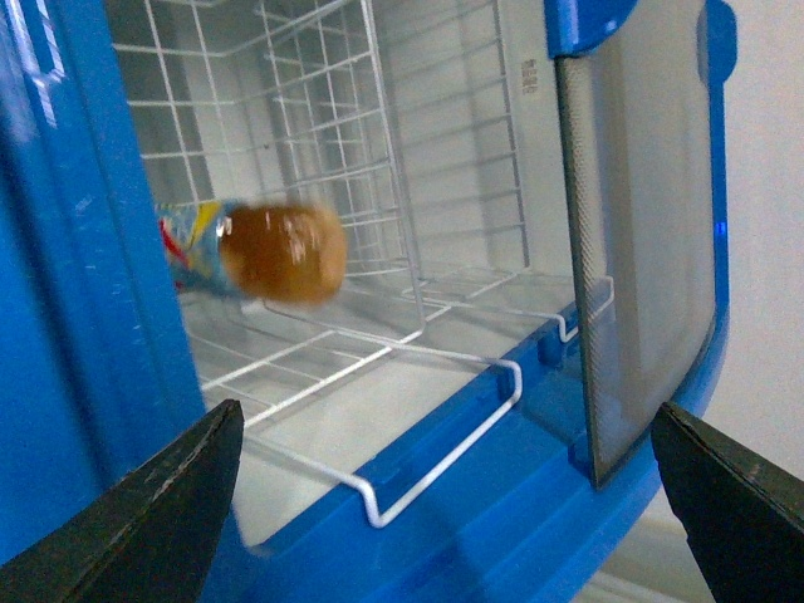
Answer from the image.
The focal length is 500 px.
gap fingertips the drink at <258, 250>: 0.228 metres
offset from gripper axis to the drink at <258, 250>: left 0.095 metres / down 0.051 metres
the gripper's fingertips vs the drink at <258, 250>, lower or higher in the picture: lower
